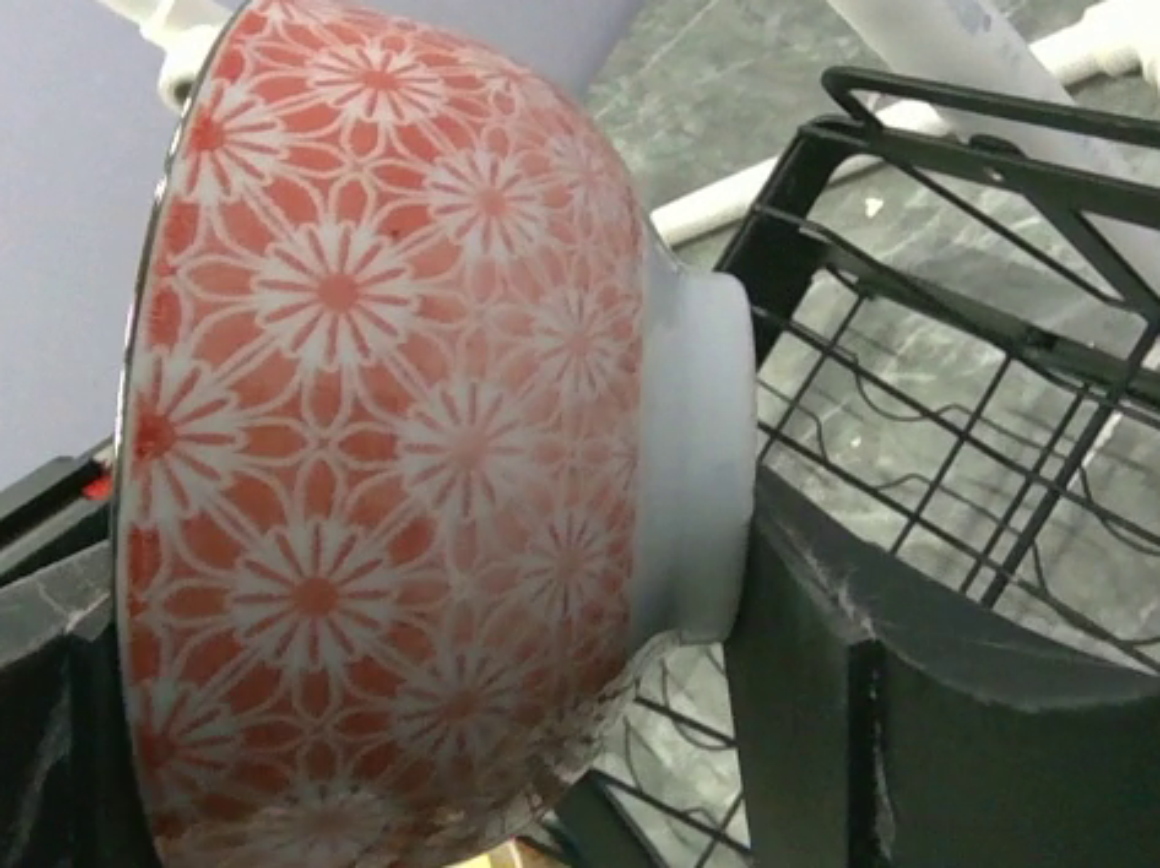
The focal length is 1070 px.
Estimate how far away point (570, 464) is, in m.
0.100
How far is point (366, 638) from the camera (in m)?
0.093
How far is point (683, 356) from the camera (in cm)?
11.2
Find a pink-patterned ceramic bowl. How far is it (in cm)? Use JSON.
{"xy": [435, 479], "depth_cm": 9.4}
